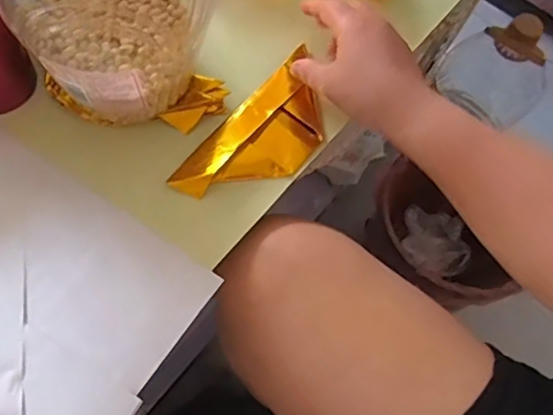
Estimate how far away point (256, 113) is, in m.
0.47
